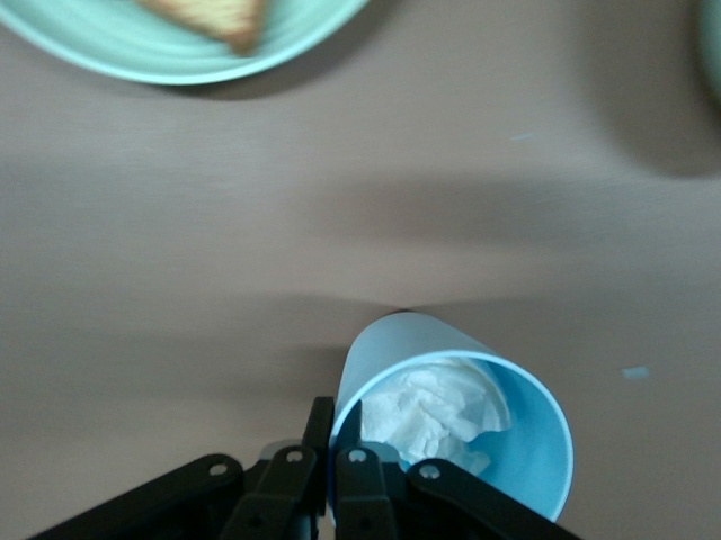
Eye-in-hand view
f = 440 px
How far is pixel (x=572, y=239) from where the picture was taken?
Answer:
8.1 in
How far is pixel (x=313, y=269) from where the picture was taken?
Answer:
8.2 in
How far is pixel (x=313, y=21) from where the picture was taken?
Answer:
6.6 in
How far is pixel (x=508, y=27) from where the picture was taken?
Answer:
7.3 in
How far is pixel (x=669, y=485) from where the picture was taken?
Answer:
9.3 in
